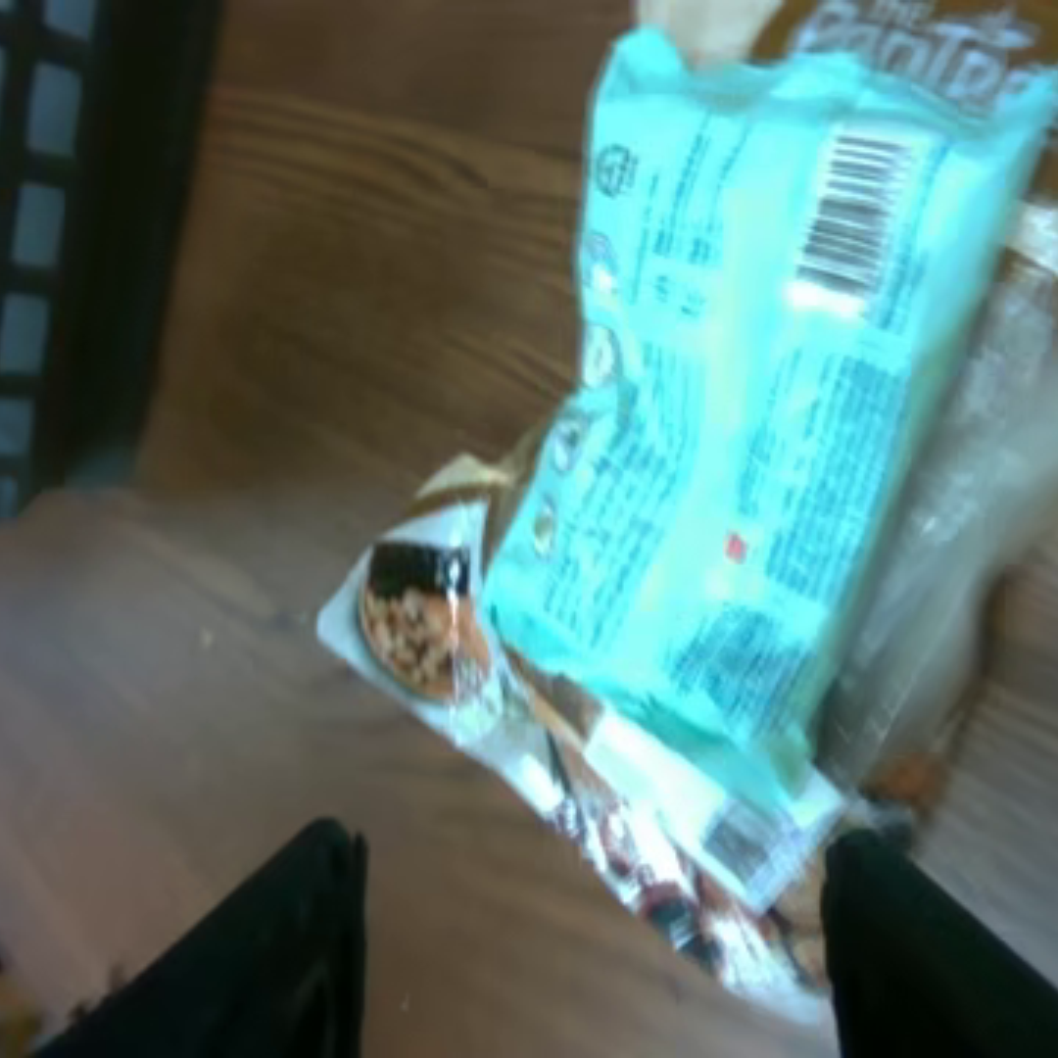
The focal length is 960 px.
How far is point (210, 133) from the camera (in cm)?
34.0
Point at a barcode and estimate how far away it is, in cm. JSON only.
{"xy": [868, 160], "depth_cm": 14.8}
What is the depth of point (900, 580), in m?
0.16
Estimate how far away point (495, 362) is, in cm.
26.3
